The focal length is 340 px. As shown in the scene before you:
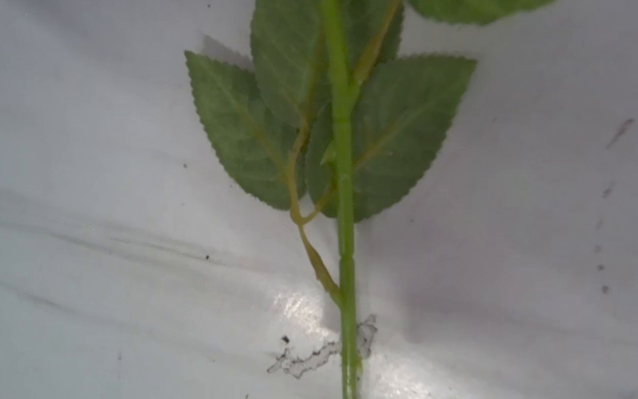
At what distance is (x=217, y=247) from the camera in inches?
4.90

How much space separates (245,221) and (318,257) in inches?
1.11

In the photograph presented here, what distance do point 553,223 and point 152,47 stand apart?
0.435 ft

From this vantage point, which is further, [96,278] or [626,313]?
[96,278]

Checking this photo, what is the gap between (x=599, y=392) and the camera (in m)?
0.09

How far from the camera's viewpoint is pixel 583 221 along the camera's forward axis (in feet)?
0.29

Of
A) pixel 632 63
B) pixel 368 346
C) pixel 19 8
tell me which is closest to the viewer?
pixel 632 63

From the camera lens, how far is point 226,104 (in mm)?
113

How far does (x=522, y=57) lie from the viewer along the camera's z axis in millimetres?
88

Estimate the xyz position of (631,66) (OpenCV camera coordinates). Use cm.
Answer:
(7.5, -2.9, 8.1)

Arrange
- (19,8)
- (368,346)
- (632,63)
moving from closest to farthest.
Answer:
(632,63) < (368,346) < (19,8)

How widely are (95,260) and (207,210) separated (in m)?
0.06

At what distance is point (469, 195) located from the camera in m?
0.10

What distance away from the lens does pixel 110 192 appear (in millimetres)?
135

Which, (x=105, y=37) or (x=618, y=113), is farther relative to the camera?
(x=105, y=37)

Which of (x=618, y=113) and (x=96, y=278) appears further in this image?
(x=96, y=278)

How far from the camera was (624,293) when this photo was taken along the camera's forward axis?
0.09 metres

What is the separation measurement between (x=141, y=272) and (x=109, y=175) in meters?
0.04

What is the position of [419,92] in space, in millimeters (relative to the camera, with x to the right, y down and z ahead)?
(28, -27, 96)

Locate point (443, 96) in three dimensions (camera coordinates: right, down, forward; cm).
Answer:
(3.4, -2.6, 9.4)

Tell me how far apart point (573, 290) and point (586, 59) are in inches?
2.22

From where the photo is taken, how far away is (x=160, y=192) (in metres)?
0.13
